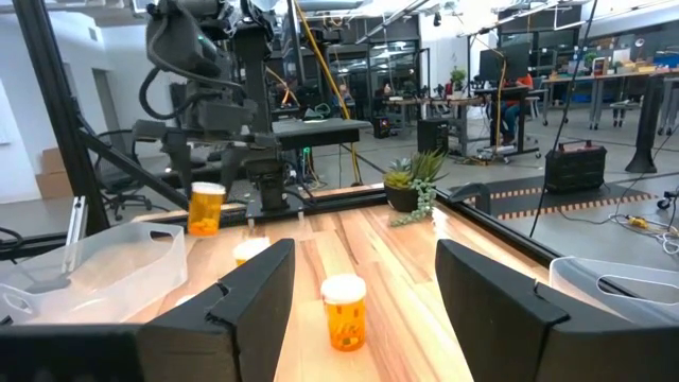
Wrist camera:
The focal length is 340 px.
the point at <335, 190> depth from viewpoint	87 centimetres
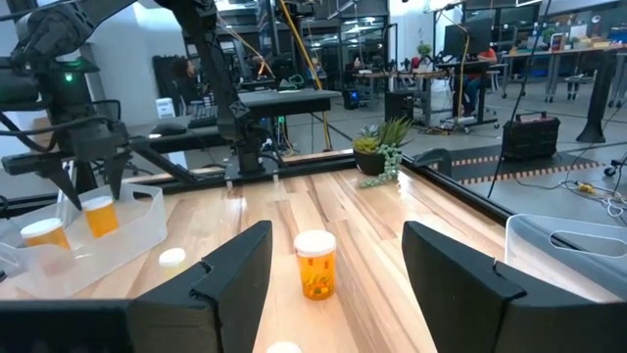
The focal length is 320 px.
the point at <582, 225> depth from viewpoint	33 centimetres
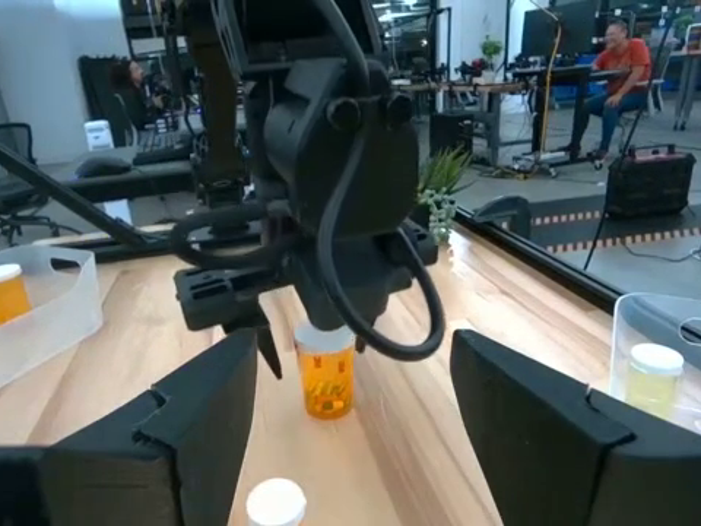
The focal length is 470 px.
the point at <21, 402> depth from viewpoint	38 centimetres
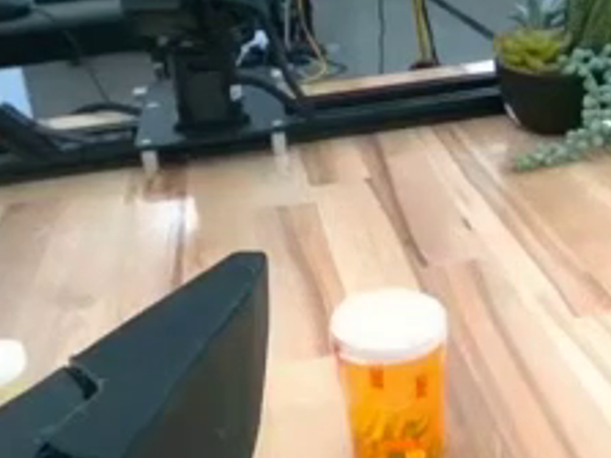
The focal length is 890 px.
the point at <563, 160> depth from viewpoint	65 centimetres
